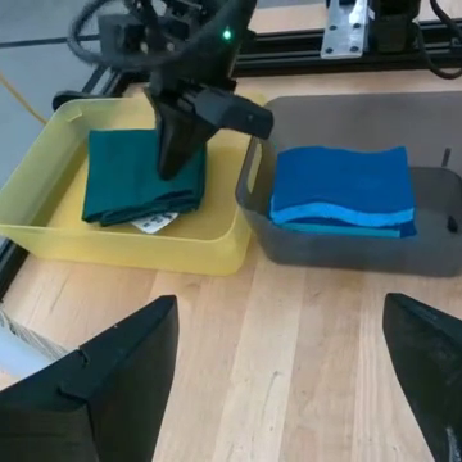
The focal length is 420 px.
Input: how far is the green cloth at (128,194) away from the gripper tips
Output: 33.7 cm
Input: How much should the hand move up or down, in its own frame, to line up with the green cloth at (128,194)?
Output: 4.9 cm down
